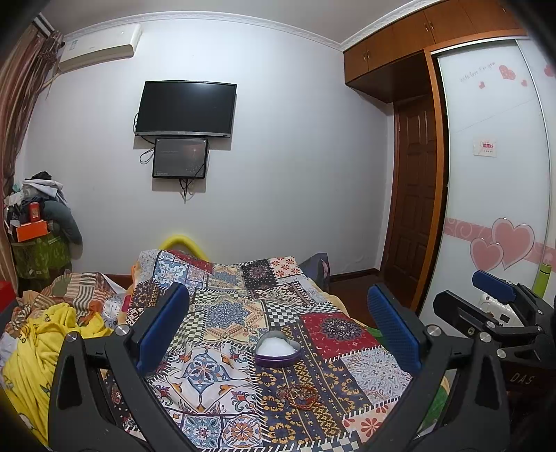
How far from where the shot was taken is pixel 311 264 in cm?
171.5

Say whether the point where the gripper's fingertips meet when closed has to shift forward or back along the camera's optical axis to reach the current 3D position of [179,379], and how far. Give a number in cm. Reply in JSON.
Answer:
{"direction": "forward", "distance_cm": 13.4}

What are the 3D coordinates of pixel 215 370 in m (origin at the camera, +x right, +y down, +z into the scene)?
(-0.117, 0.272, 0.316)

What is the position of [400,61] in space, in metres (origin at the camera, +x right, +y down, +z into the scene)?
(0.925, -1.234, 1.064)

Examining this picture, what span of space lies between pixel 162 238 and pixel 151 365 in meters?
1.595

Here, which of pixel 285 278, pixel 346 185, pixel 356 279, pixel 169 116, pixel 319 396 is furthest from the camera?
pixel 356 279

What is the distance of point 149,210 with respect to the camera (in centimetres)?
136.4

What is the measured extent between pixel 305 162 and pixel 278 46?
1.141 meters

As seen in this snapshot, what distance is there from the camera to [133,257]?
1.364m

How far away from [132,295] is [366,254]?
86.33 inches

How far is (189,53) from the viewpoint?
3.926ft

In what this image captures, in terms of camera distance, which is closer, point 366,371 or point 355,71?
point 366,371

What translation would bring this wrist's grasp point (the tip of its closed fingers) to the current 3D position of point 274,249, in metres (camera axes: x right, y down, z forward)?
(-0.040, 0.176, 1.645)

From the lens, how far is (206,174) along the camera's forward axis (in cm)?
147.2

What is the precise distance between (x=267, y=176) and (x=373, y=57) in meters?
1.443

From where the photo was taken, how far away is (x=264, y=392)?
28.7cm

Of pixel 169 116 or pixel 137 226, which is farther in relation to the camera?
pixel 137 226

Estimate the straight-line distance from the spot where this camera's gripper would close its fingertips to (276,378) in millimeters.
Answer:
338

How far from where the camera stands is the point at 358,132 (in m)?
1.878

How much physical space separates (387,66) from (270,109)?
106.3 cm

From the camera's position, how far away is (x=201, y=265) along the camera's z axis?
0.913 metres

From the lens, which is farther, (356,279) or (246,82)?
(356,279)

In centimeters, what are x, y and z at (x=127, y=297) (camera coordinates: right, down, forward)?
(-57.0, 27.4, 62.0)

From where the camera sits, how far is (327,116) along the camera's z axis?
173.3 centimetres

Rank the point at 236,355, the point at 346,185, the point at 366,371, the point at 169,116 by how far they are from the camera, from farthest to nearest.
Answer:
the point at 346,185 → the point at 169,116 → the point at 236,355 → the point at 366,371

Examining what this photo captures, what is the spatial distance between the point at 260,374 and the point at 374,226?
213.8 cm

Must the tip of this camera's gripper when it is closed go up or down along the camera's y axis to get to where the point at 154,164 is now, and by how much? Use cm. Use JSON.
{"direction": "up", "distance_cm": 44.2}
